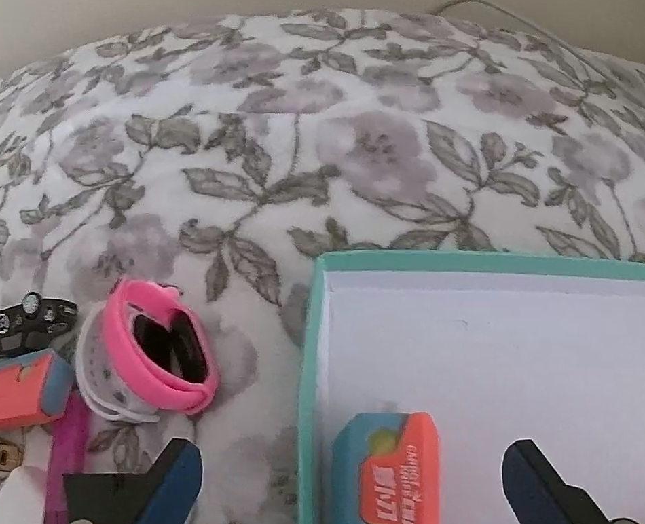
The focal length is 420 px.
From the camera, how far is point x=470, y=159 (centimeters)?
24.4 cm, roughly.
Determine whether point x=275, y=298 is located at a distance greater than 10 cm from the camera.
yes
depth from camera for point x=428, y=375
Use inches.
Roughly 7.0 in from the viewpoint.
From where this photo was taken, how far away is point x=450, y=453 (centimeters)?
15.9 cm from the camera.
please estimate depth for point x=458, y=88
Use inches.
Maybe 11.1 in.
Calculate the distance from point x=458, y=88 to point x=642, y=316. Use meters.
0.203 m or so.
